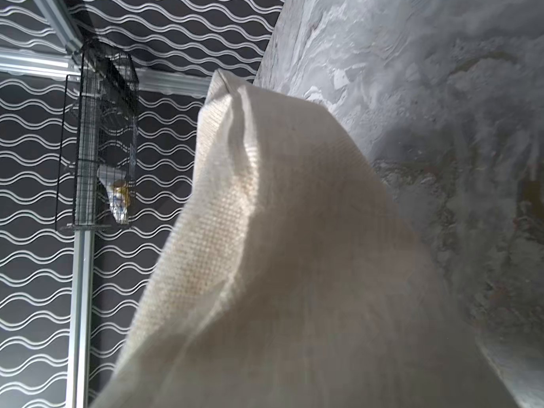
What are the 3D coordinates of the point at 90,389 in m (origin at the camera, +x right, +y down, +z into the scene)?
(-0.398, 0.385, 0.642)

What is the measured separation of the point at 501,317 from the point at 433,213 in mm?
66

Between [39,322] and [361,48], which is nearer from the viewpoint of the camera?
[361,48]

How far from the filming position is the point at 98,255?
68.0 cm

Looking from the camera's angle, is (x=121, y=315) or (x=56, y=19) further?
(x=121, y=315)

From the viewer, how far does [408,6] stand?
18.8 centimetres

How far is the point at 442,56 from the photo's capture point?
16.1 cm

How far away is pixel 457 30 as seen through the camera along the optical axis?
0.151 m

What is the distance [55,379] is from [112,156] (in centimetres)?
47.2

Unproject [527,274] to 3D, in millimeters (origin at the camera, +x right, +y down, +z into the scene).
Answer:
(127, 33, 119)

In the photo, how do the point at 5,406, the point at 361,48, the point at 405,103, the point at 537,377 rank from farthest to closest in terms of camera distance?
the point at 5,406 > the point at 361,48 > the point at 405,103 > the point at 537,377

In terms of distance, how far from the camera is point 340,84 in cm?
28.2

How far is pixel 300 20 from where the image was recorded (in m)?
0.392

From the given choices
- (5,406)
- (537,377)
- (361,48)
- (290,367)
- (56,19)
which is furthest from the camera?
(5,406)

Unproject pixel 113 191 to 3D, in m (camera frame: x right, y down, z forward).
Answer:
(-0.311, -0.023, 0.564)

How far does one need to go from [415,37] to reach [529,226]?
0.143 metres

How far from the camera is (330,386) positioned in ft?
0.193

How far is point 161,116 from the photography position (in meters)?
0.757

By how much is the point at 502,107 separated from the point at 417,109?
2.32 inches

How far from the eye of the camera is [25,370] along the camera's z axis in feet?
2.009

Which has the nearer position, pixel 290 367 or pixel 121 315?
pixel 290 367

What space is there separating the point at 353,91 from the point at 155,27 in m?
0.536
